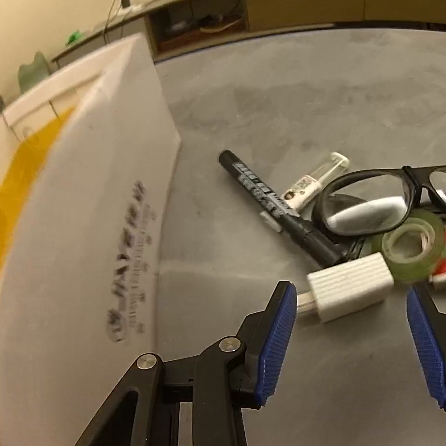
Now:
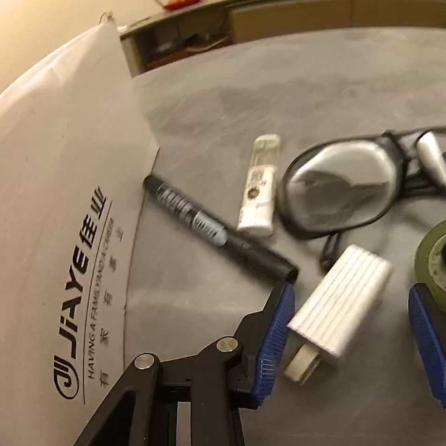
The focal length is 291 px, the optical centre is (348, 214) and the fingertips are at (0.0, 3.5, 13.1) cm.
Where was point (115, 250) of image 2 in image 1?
[150, 229]
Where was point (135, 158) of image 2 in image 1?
[164, 153]
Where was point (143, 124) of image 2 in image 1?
[170, 123]
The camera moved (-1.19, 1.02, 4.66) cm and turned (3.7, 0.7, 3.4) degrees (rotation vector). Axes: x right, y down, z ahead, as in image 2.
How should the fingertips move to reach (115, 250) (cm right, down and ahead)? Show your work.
In image 1: (150, 229)
Lens distortion: too large to triangulate
Depth by eye ≈ 12.0 cm
Right of the camera ≈ -12.7 cm
Down from the camera ≈ 2.0 cm
From the fingertips = (right, down, depth) - fingertips = (-12.7, 2.0, 12.0) - (0.0, 3.5, 13.1) = (-12.7, -1.5, -1.1) cm
Would closing now pinch that exact spot? no
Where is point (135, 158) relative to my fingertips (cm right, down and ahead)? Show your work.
In image 1: (164, 153)
Lens distortion: too large to triangulate
Depth by eye ≈ 15.9 cm
Right of the camera ≈ -14.7 cm
Down from the camera ≈ -3.8 cm
From the fingertips = (right, down, depth) - fingertips = (-14.7, -3.8, 15.9) - (0.0, 3.5, 13.1) = (-14.7, -7.3, 2.8) cm
Would closing now pinch that exact spot? no
